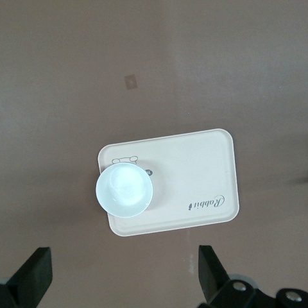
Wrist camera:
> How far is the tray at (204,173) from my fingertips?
436 millimeters
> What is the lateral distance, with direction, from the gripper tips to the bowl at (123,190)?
Left: 32 millimeters
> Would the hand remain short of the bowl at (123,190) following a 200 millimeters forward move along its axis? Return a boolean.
True
